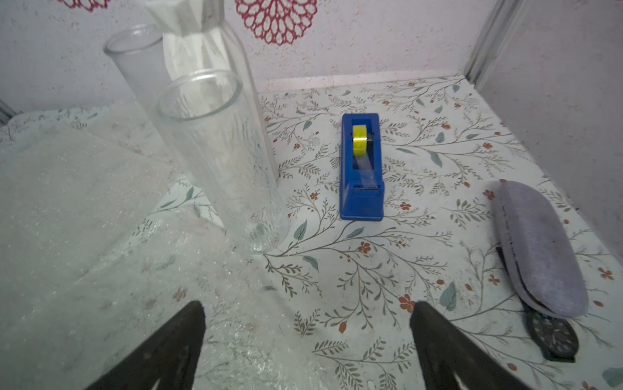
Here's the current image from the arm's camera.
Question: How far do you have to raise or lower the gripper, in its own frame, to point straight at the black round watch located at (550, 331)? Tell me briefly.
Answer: Shift 0.130 metres down.

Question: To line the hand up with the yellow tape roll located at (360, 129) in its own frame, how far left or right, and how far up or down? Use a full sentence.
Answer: It's 0.070 metres right and 0.024 metres up in the gripper's frame.

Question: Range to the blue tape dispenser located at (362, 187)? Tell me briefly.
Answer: Estimated at 0.269 metres.

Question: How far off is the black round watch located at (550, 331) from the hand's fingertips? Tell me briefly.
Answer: 0.288 metres.

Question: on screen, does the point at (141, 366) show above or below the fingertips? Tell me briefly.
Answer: In the picture, the point at (141, 366) is below the fingertips.

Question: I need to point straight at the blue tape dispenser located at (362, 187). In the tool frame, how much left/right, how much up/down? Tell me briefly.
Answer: Move 0.064 metres right and 0.028 metres down.

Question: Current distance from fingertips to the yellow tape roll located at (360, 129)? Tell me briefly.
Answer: approx 0.260 metres

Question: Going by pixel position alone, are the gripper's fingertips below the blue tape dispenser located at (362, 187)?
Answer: Yes.

